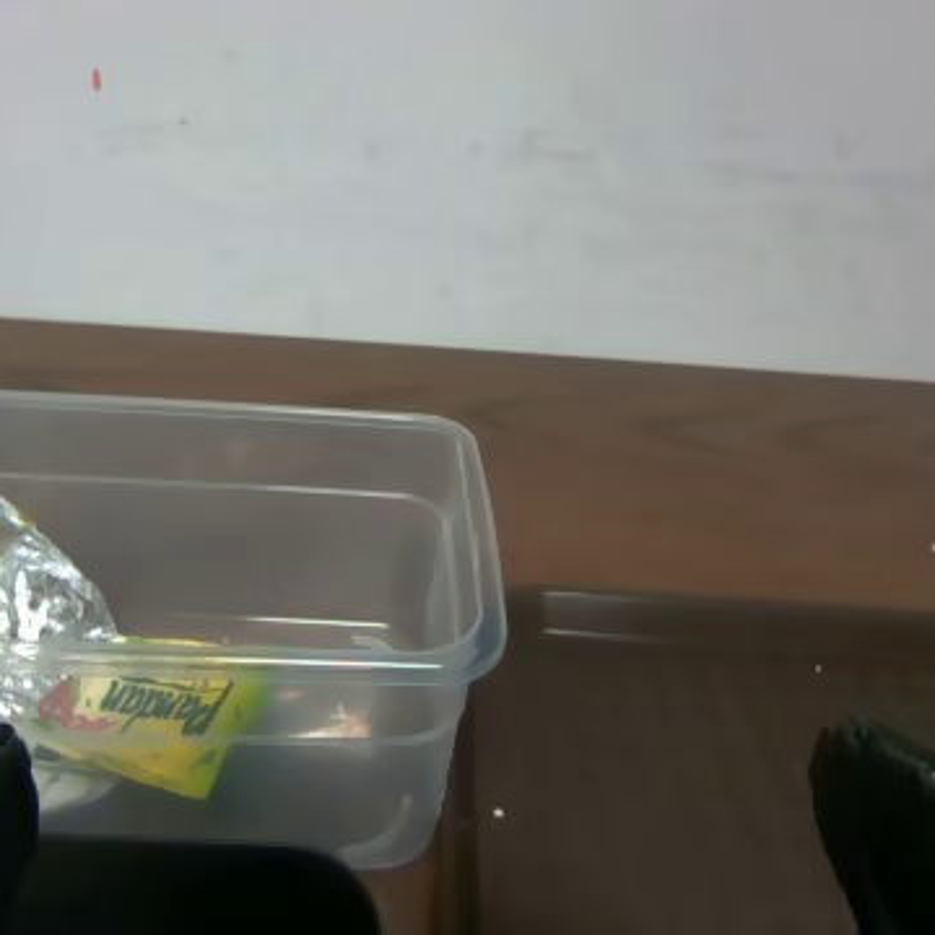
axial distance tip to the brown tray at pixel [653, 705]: 0.186 m
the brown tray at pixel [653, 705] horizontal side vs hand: Right
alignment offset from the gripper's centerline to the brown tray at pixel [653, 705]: 0.092 m to the right, then 0.156 m down
